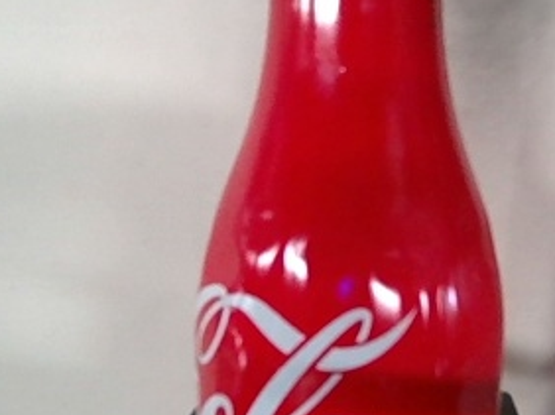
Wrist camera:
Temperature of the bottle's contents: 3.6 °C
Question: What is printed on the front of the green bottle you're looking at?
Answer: The bottle is actually red, and it has white curly script on it.

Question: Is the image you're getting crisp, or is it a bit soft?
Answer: It's a bit soft and grainy, with slightly blurred edges.

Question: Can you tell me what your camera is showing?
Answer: I see a close-up of the upper part of a shiny red bottle with white script lettering, in front of a plain pale background.

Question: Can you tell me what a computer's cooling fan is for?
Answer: It moves air over hot parts such as the processor so they don't overheat.

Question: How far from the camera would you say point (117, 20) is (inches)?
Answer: Roughly 7.3 inches.

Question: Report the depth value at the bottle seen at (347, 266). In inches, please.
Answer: It's roughly 4.0 inches from the lens.

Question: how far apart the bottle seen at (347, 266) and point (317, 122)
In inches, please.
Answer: My estimate is 0.8 inches.

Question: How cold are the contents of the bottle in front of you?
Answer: 3.6 °C

